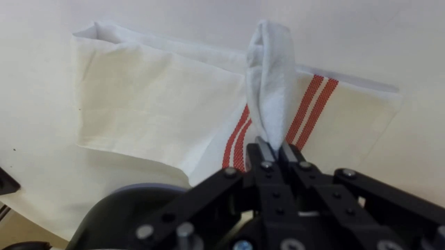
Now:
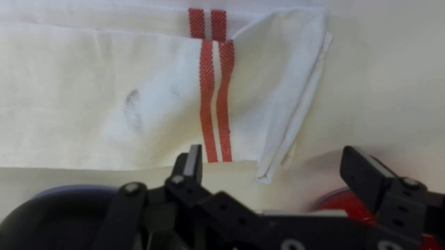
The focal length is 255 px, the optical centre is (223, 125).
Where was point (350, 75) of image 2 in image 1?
[410, 137]
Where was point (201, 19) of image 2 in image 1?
[319, 82]
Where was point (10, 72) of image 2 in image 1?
[164, 93]
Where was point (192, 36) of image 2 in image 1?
[306, 91]
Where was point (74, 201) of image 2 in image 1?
[159, 199]
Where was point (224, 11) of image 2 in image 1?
[337, 81]
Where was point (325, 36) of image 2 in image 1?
[400, 107]
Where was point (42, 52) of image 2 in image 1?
[196, 85]
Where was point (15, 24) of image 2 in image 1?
[189, 64]
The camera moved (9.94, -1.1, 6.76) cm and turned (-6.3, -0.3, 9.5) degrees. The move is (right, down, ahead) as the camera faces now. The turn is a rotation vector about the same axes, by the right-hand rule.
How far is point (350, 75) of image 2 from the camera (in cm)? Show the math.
Match in image 1: (410, 137)
Lens distortion: small
With the camera's turn undone = (410, 137) rotated by (6.3, 0.3, -9.5) degrees = (411, 78)
Disparity in x = 411 - 350 = 61 px
Pixels from centre = 411 - 223 = 188 px
Depth = (focal length · move right - pixels from centre · move ahead) / disparity = (255 · 9.94 - 188 · 6.76) / 61 = (2534.7 - 1270.88) / 61 = 1263.82 / 61 = 20.7 cm
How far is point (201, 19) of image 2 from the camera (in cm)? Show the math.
Match in image 1: (319, 82)
Lens distortion: small
With the camera's turn undone = (319, 82) rotated by (6.3, 0.3, -9.5) degrees = (312, 36)
Disparity in x = 312 - 201 = 111 px
Pixels from centre = 312 - 223 = 89 px
Depth = (focal length · move right - pixels from centre · move ahead) / disparity = (255 · 9.94 - 89 · 6.76) / 111 = (2534.7 - 601.64) / 111 = 1933.06 / 111 = 17.4 cm
